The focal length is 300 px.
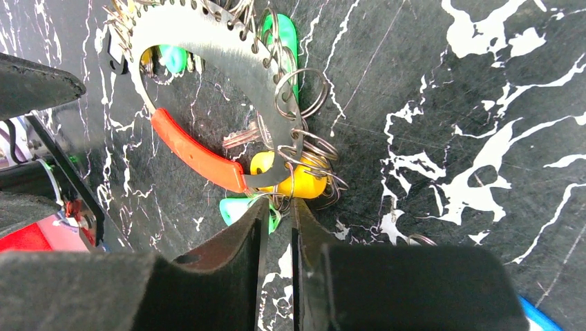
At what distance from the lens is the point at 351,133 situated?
0.12m

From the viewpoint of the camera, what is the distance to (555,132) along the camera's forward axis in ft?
0.28

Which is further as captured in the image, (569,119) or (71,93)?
(71,93)

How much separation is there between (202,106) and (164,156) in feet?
0.22

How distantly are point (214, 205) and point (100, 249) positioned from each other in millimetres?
281

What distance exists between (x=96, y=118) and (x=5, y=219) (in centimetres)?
17.8

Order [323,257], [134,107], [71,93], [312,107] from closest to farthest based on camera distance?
[323,257] → [312,107] → [71,93] → [134,107]

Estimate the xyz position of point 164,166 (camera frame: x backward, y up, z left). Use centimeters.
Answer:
(-22.3, 0.2, 9.6)

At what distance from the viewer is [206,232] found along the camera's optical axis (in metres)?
0.21

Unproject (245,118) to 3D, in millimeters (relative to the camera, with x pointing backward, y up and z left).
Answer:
(-158, 26, 25)

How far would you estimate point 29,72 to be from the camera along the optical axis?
0.14 metres

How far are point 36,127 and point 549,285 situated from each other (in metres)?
0.52

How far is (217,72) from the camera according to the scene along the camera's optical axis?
0.16m

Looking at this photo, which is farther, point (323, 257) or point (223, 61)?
point (223, 61)

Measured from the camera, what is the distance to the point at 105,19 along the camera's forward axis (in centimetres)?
21.3

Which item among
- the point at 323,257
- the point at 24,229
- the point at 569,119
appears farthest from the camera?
the point at 24,229

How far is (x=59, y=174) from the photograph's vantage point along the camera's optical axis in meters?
0.37

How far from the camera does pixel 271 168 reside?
146 mm

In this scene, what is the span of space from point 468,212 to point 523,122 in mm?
34

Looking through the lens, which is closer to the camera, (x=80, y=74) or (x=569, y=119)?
(x=569, y=119)

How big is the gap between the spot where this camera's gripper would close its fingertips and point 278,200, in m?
0.003

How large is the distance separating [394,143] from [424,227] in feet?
0.11

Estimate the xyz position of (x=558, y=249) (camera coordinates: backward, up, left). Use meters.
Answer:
(-0.092, -0.025, -0.083)

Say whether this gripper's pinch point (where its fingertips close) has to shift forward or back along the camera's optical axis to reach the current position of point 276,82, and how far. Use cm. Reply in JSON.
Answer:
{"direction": "back", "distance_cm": 2.0}

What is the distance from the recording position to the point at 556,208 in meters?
0.09

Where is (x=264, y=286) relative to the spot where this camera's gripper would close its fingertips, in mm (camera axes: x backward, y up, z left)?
(-42, -58, 11)

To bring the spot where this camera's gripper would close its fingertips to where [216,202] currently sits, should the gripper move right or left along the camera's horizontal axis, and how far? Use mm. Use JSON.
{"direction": "left", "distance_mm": 42}
